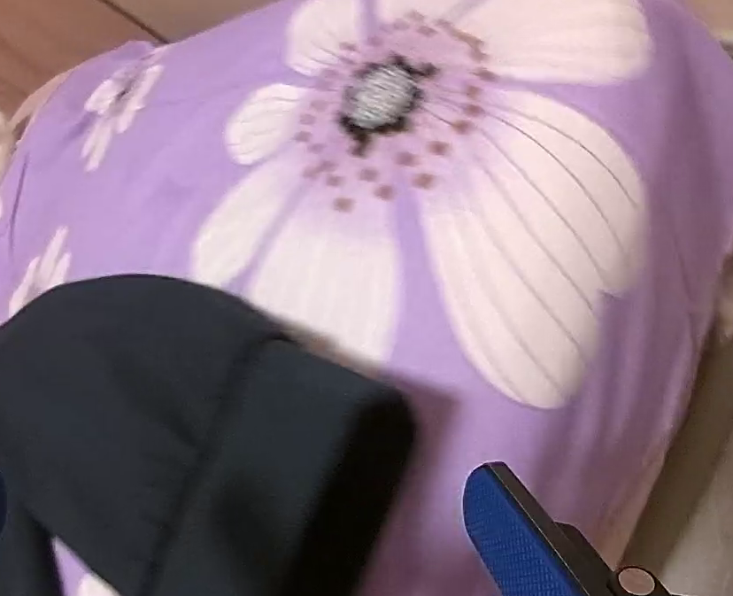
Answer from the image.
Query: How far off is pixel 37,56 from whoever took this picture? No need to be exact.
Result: 114 centimetres
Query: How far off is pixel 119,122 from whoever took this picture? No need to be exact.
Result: 49 centimetres
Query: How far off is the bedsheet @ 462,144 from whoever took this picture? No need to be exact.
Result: 18 centimetres
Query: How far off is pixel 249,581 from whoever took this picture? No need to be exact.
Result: 12 centimetres
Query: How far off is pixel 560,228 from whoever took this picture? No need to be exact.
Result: 16 centimetres
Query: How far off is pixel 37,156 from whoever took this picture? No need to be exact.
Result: 65 centimetres
